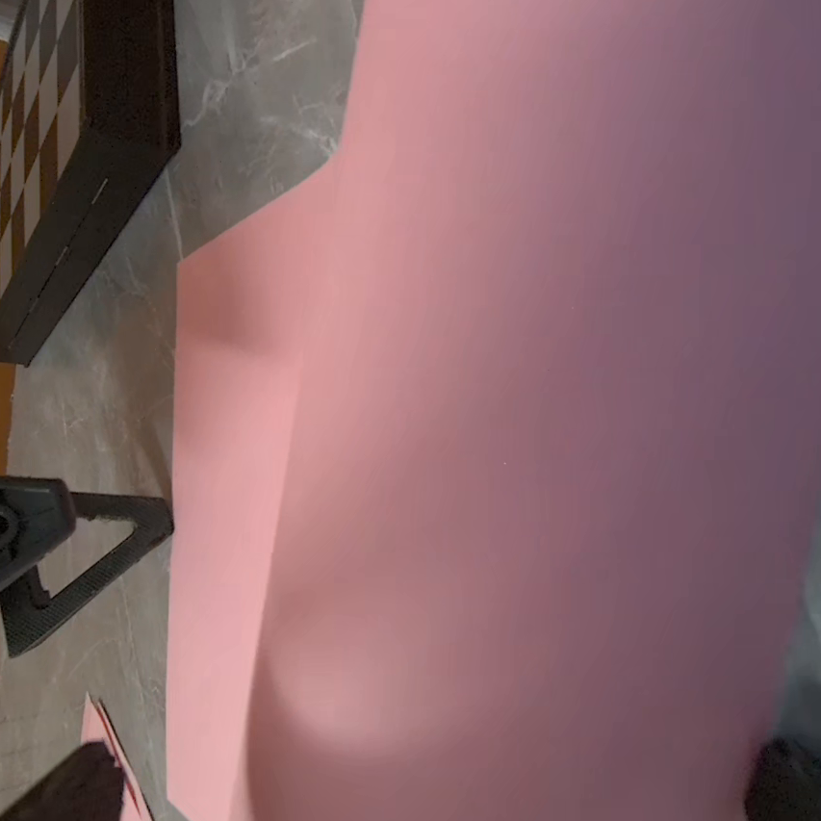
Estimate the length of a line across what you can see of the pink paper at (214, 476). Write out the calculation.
True span ~ 21.2 cm
Edges: (168, 762), (258, 210)
Span in pixels = sqrt((258 - 168)**2 + (762 - 210)**2) = 559 px
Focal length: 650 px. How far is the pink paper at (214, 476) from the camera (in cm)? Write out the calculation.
Distance = focal length * true span / span in pixels = 650 * 21.2 / 559 = 24.7 cm
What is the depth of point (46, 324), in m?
0.44
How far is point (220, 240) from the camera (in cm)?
25.5
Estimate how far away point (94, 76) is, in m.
0.27
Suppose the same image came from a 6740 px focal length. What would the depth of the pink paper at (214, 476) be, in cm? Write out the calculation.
Distance = focal length * true span / span in pixels = 6740 * 21.2 / 559 = 255.6 cm
